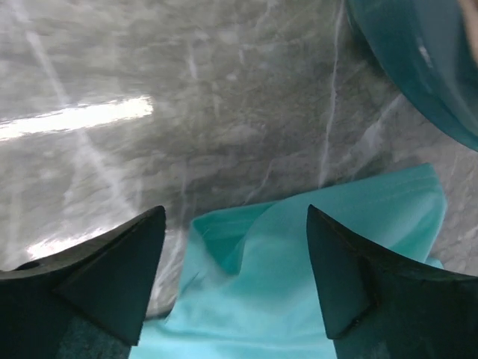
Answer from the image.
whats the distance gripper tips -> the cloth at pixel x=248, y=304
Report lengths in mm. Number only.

59

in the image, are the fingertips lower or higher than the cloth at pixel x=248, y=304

higher

